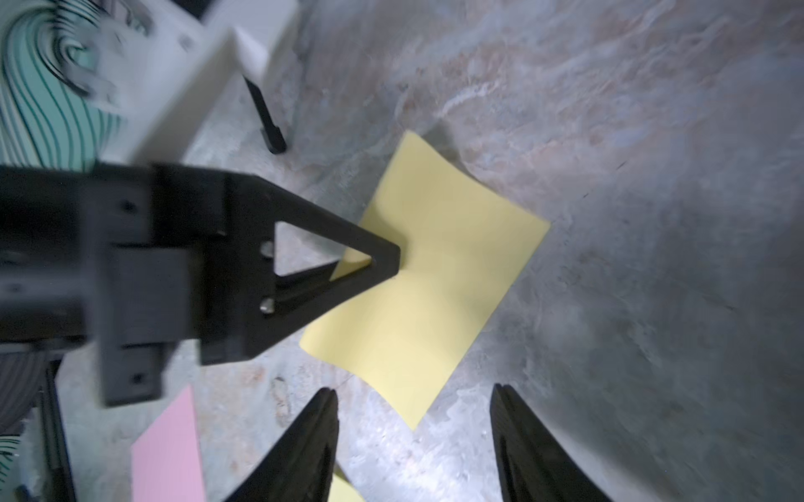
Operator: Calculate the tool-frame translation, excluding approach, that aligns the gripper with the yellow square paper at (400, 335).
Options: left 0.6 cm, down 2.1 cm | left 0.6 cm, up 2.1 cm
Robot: left 0.6 cm, down 2.1 cm
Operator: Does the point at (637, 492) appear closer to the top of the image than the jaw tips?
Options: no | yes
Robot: no
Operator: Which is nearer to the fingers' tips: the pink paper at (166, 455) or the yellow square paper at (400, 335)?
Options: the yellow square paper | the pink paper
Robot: the yellow square paper
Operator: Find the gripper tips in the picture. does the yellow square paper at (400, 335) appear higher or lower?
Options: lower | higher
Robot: higher
